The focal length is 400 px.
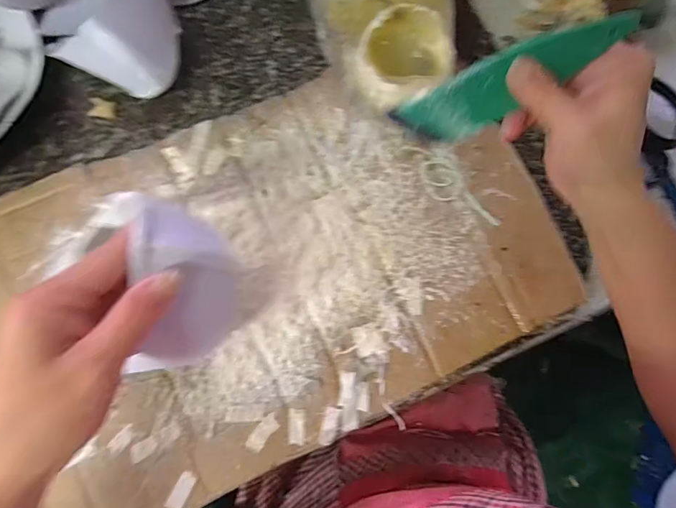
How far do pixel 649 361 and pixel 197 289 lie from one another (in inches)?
11.36

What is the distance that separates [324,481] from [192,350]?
0.657ft

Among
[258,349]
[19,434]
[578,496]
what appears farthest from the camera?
[578,496]

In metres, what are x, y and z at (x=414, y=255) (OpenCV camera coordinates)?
(0.062, 0.001, 0.323)

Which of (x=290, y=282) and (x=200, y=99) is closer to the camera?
(x=290, y=282)

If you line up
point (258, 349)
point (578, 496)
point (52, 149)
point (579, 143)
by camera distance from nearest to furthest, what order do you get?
point (579, 143)
point (258, 349)
point (52, 149)
point (578, 496)

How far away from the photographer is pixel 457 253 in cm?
32.3

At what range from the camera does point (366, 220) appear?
1.076 feet

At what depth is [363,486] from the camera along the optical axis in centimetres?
35.0

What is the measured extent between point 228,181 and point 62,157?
5.59 inches

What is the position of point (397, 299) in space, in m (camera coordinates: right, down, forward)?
(0.047, 0.036, 0.317)

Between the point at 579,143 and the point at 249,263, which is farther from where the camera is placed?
the point at 249,263

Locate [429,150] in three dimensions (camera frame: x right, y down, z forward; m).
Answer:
(0.077, -0.087, 0.337)

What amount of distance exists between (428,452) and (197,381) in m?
0.21

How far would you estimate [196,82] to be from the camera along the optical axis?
35.7 cm

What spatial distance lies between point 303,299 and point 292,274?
2.1cm

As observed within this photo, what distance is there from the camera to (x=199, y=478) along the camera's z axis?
11.78 inches

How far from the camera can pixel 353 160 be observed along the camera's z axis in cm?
33.6

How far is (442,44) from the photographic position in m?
0.31

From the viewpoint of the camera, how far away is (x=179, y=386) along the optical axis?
0.31 m

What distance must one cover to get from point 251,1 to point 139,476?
399mm

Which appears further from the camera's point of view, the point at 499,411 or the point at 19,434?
the point at 499,411

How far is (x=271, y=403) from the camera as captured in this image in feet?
1.00
